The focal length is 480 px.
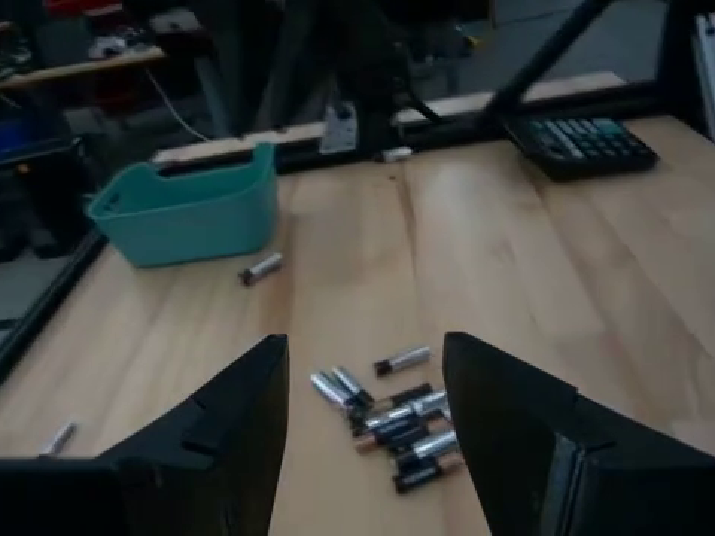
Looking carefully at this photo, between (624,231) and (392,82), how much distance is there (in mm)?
325

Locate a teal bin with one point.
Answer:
[186, 204]

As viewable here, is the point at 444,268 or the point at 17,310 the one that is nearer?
the point at 444,268

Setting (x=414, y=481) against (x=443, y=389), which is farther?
(x=443, y=389)

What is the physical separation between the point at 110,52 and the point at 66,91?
1189 millimetres

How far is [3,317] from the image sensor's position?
77.32 inches

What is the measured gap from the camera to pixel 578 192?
52.1 centimetres

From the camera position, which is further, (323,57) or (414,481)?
(414,481)

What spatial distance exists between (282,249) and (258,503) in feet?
1.510

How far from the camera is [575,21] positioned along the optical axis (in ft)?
1.862

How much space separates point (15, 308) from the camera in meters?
2.005

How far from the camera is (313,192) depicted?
0.619 m

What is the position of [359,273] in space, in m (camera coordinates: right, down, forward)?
(0.001, 0.005, 0.470)

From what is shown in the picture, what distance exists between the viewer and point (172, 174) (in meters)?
0.724

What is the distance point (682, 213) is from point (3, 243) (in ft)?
9.343

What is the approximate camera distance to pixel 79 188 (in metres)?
2.169

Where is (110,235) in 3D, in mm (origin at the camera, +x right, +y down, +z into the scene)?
(-269, -35, 504)

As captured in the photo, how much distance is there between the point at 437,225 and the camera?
1.682 ft
